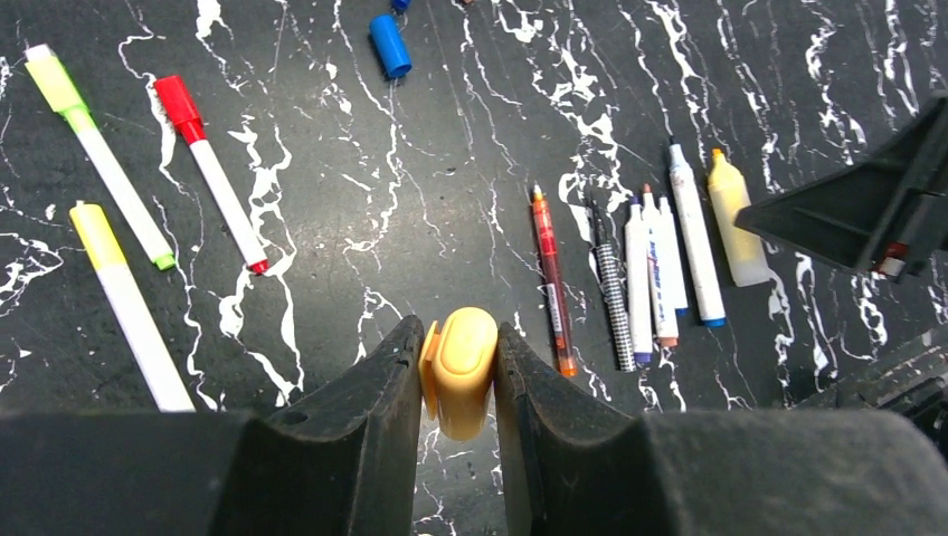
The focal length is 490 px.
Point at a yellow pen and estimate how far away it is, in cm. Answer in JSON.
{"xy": [166, 385], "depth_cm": 22.4}
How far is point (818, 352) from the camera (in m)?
0.384
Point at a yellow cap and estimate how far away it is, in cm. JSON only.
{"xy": [455, 363], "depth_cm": 11.7}
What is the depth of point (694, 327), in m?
0.343
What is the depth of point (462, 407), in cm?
12.3
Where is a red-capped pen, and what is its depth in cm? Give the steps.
Pixel: (169, 86)
Opposite edges: (165, 79), (262, 272)
Apparent size = sqrt((262 - 165)^2 + (272 - 79)^2) = 216 px
Actual size: about 10.5 cm
Distance from the camera = focal length * actual size / apparent size = 490 * 10.5 / 216 = 23.8 cm
